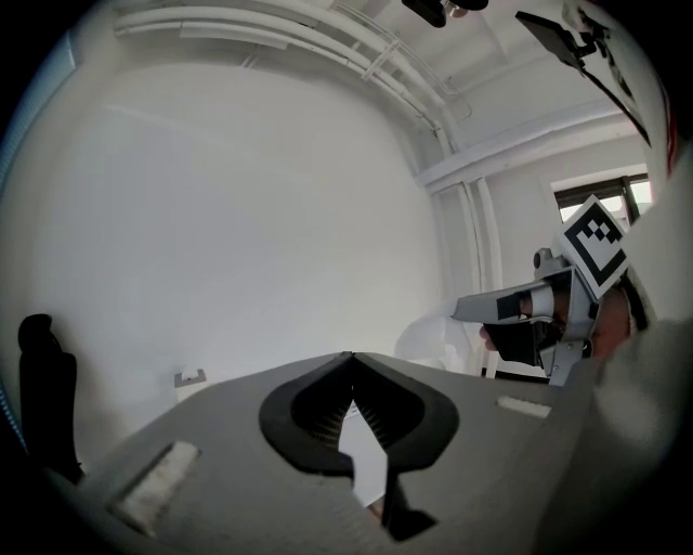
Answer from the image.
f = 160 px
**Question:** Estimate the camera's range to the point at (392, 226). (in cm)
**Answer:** around 106.8 cm

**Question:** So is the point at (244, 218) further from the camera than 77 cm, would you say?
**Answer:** no

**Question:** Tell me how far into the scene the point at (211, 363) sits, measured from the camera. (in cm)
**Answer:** around 45.8 cm

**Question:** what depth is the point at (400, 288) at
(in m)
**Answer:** around 1.044 m

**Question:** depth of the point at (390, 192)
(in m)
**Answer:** around 1.102 m

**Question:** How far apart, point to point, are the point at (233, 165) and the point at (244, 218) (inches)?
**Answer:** around 10.5 in

